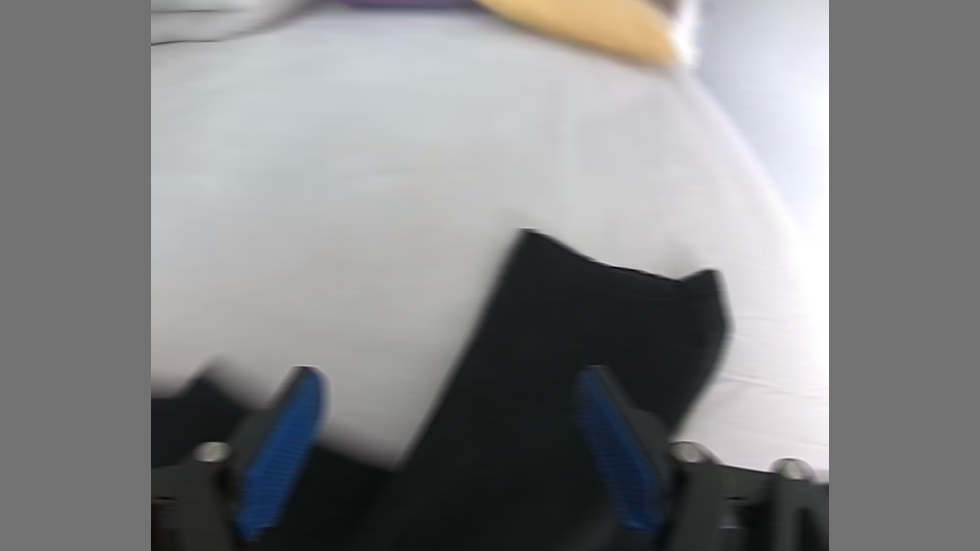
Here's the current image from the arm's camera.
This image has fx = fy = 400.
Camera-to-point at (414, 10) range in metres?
0.78 meters
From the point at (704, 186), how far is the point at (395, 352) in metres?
0.41 meters
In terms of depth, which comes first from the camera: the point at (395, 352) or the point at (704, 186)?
The point at (395, 352)
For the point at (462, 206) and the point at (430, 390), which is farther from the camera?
The point at (462, 206)
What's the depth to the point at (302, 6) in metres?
0.71 meters
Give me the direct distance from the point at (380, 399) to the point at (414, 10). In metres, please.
0.88 meters
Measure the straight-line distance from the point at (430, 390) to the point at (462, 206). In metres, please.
0.18 meters
